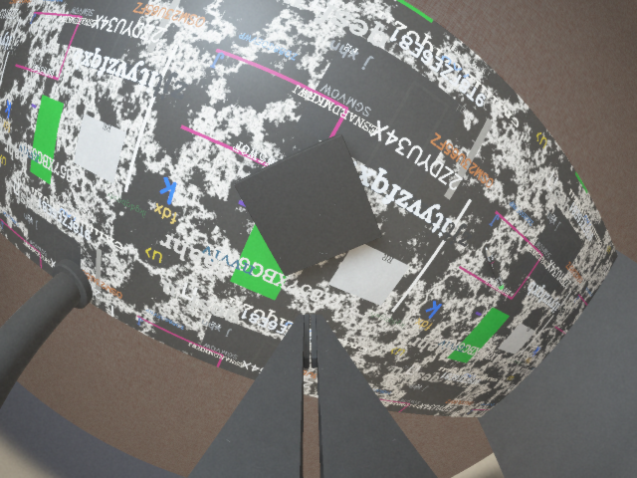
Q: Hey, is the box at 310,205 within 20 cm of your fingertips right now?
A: yep
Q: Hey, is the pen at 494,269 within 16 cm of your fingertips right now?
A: nope
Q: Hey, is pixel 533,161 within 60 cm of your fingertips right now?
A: yep
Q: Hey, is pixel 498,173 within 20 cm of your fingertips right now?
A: nope
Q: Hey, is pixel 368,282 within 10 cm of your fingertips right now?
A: nope
